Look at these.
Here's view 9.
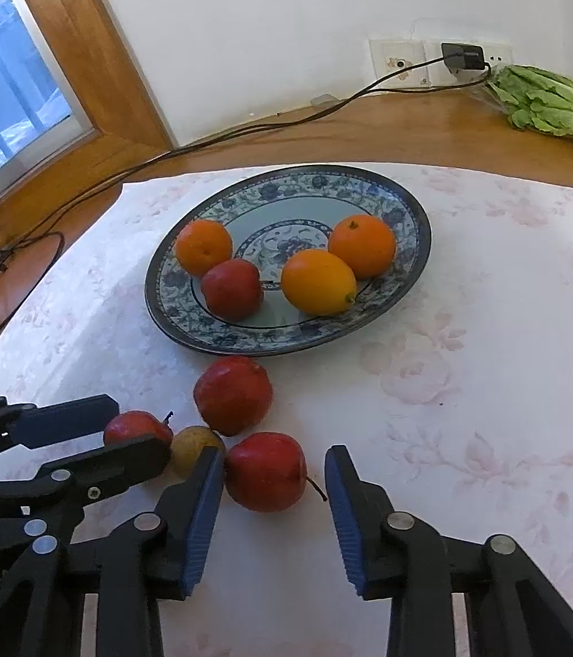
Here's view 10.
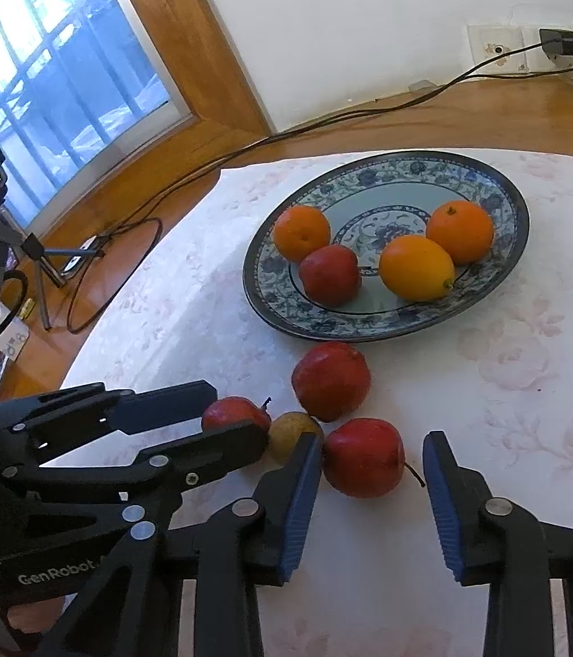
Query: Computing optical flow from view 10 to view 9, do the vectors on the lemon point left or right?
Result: left
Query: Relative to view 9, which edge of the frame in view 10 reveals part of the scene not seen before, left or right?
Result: left
